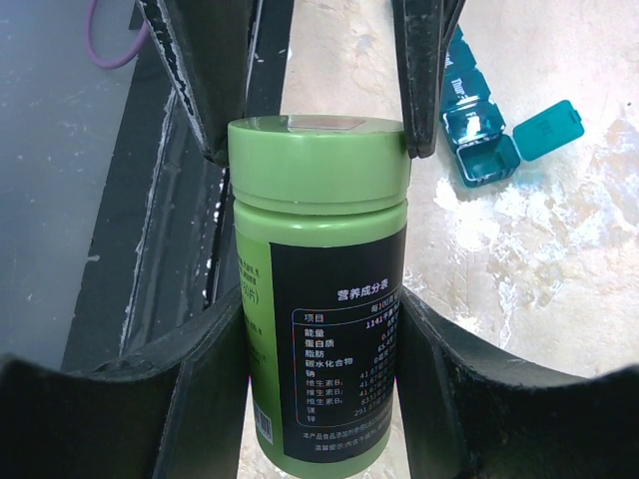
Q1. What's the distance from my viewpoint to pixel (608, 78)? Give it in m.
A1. About 0.298 meters.

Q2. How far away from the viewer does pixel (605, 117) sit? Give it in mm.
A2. About 291 millimeters.

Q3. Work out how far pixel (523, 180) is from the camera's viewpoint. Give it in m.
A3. About 0.290 meters.

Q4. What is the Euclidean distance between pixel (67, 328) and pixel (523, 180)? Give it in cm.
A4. About 37.5 centimeters.

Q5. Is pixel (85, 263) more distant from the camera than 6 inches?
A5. Yes.

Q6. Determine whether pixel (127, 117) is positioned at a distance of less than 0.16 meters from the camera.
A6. No.

